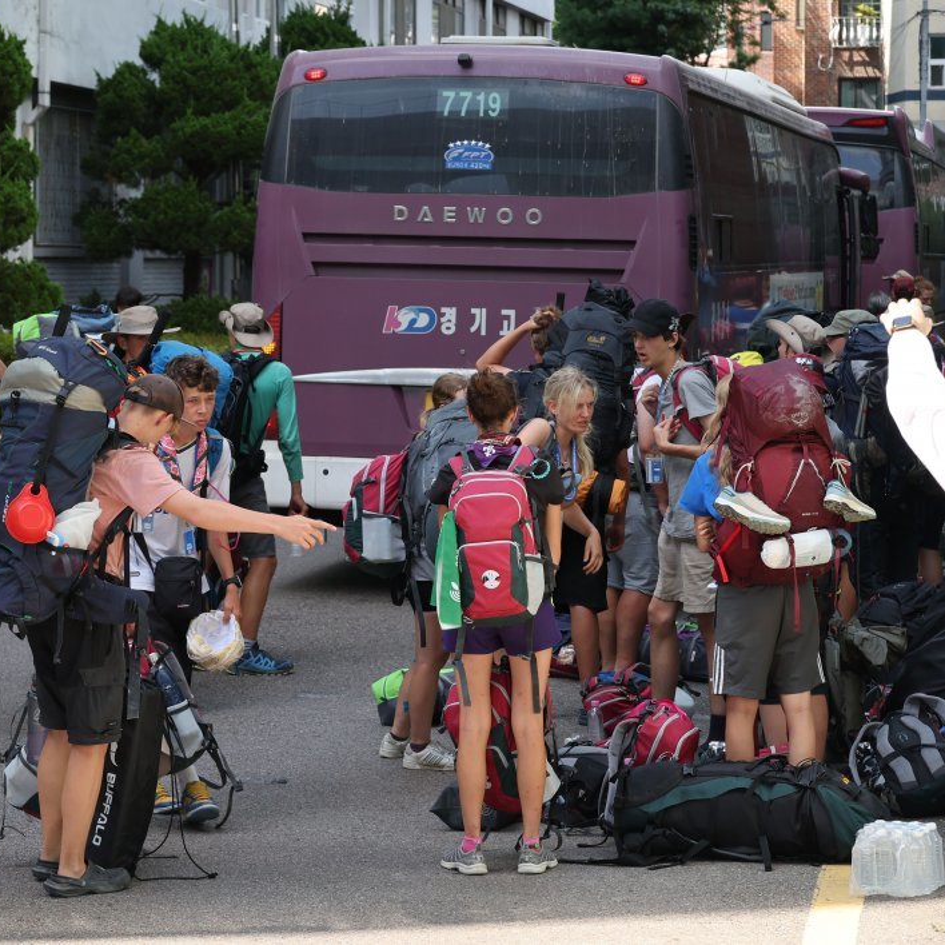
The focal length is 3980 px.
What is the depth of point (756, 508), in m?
14.172
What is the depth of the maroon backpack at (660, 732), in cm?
1483.6
